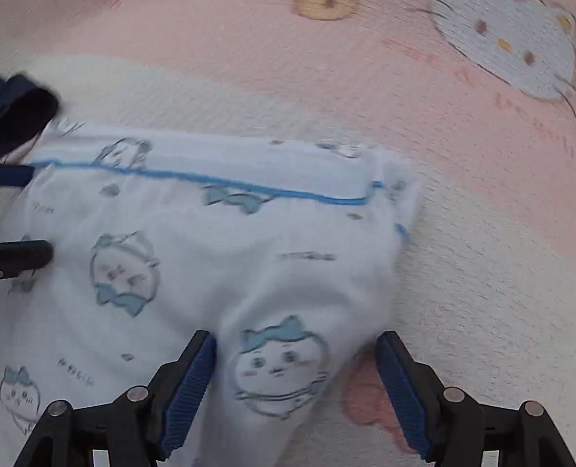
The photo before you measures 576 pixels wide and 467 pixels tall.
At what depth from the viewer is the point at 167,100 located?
0.189m

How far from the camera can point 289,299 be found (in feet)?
0.397

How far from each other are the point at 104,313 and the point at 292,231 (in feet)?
0.364

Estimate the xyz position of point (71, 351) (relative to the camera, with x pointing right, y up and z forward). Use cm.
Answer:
(-12.5, -6.3, 12.6)

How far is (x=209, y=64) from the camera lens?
0.681ft

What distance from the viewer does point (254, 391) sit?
107mm

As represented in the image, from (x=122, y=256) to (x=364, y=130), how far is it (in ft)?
0.526

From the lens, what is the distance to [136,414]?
6.0 cm

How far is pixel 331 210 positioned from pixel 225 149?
0.249 ft

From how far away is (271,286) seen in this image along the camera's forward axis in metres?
0.124

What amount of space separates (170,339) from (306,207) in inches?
3.66

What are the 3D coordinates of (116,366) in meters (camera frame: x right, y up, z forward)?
(-0.090, -0.066, 0.124)

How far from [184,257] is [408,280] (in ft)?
0.365

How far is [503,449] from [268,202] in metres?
0.145

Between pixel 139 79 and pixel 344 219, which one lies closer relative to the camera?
pixel 344 219

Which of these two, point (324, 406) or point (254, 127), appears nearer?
point (324, 406)

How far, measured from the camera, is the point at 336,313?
0.119 meters

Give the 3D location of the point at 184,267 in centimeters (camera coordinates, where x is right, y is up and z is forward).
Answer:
(-5.1, -1.6, 13.9)

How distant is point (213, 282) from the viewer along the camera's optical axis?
135 mm

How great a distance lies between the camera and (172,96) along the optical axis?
19.1 centimetres

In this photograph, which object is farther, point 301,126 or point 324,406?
point 301,126
